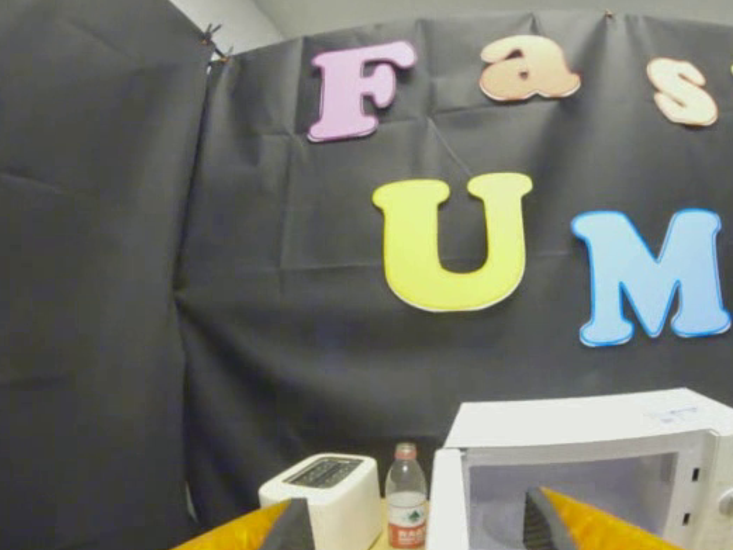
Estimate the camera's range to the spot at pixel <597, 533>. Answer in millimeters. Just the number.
100
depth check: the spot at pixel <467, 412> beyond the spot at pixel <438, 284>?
nope
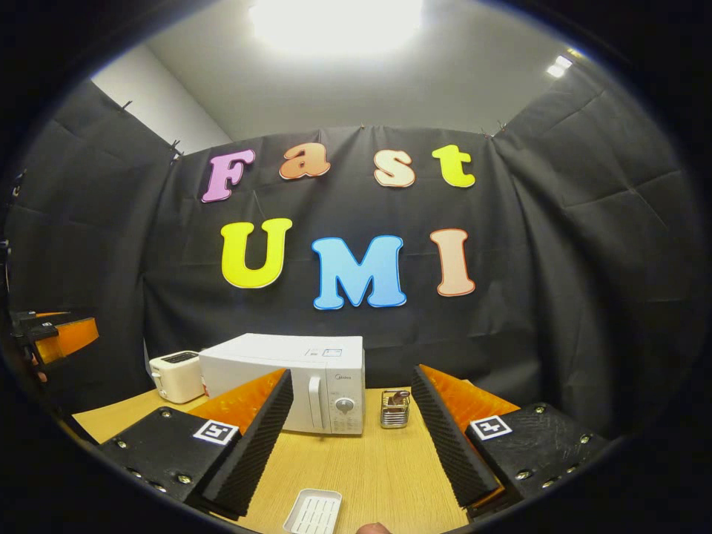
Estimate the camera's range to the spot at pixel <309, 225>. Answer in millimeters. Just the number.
926
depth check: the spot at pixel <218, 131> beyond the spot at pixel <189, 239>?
yep
